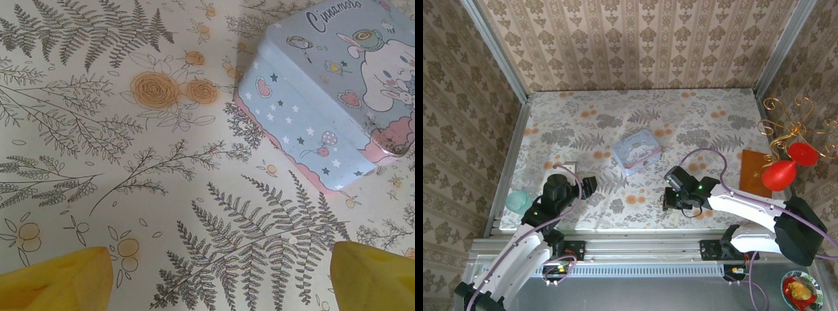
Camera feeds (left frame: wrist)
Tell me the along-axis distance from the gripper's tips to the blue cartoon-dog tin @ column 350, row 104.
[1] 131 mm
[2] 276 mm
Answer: 1
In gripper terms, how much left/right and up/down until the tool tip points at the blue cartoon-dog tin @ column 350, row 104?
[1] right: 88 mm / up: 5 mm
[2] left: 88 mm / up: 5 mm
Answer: 1
